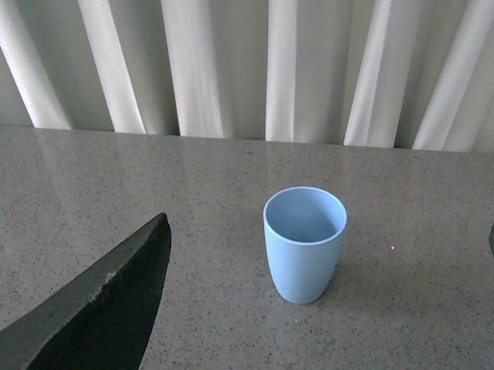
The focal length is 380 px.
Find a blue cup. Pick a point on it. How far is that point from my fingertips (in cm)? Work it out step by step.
Where the fingertips would meet: at (324, 227), depth ≈ 10.2 cm
Blue cup: at (305, 218), depth ≈ 40.9 cm
Ahead = object depth − fingertip depth = 40.9 − 10.2 = 30.7 cm
Right of the fingertips ≈ 0.7 cm
Down from the fingertips ≈ 5.5 cm
Total distance = √(ahead² + right² + down²) = √(30.7² + 0.7² + 5.5²) = 31.2 cm
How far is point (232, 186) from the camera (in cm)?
55.9
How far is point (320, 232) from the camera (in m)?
0.411
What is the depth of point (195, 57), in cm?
58.0
